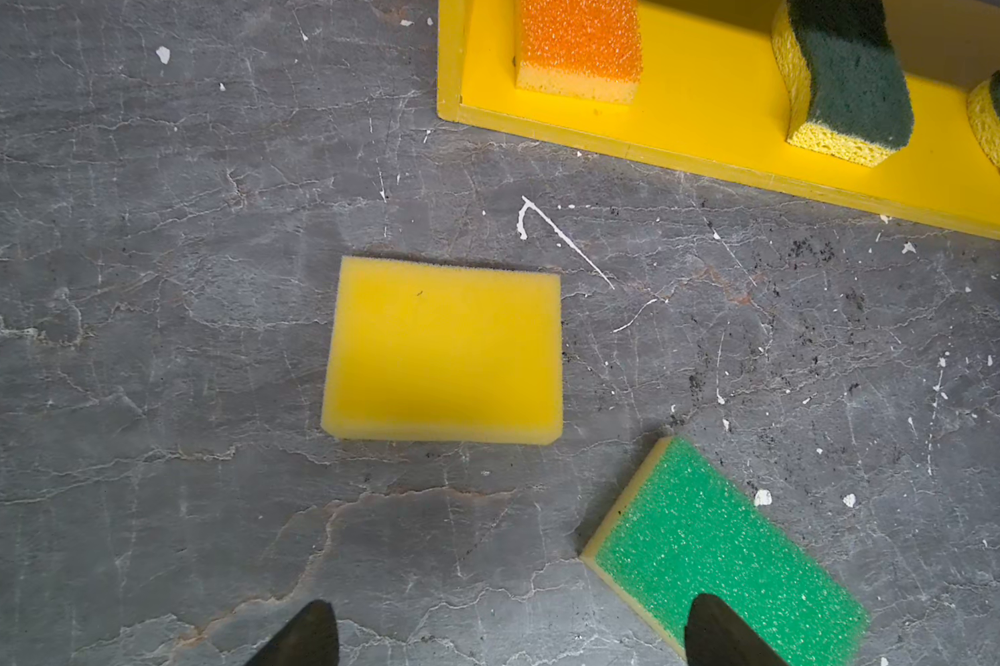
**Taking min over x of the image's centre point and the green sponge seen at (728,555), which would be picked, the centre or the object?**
the centre

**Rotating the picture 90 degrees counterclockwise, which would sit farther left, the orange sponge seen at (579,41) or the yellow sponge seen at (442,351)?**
the orange sponge

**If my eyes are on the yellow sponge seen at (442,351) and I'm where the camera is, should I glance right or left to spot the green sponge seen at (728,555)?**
right

